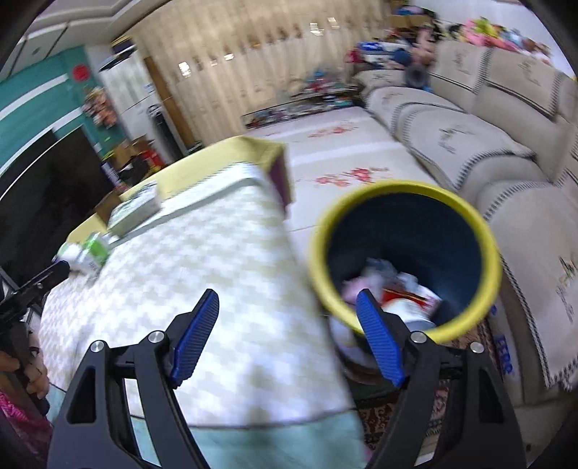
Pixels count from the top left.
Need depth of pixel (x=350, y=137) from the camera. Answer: Approximately 1.498 metres.
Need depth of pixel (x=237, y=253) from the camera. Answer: Approximately 0.222 metres.
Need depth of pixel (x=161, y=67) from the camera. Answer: Approximately 1.851 metres.
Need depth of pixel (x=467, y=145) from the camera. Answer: Approximately 0.619 metres.
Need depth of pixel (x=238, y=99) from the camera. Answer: Approximately 2.363 metres.
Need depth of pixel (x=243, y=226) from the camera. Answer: Approximately 0.246 metres.
